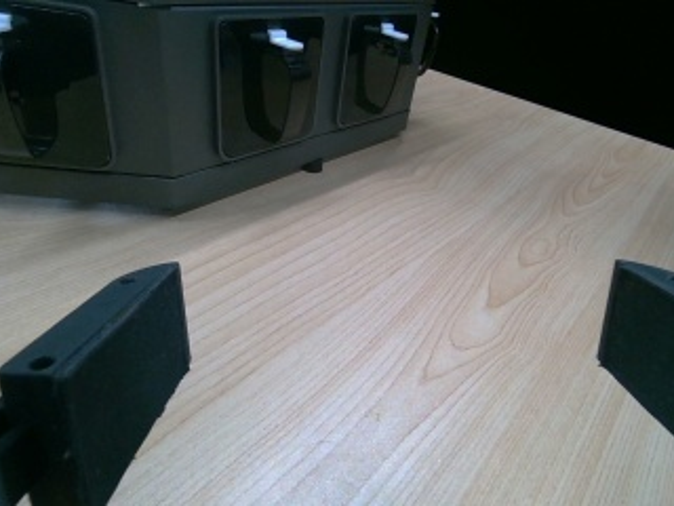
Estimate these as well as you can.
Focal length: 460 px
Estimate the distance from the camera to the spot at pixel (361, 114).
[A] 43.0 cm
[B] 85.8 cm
A
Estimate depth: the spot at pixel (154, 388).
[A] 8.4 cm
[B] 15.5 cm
A
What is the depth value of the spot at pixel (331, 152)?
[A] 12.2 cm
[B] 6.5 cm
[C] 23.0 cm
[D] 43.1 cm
D
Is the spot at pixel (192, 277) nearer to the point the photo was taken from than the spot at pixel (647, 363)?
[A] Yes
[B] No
B
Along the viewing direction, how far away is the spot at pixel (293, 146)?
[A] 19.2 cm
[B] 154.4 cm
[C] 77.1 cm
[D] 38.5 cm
D
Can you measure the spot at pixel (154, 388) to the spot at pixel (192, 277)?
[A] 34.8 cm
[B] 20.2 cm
B
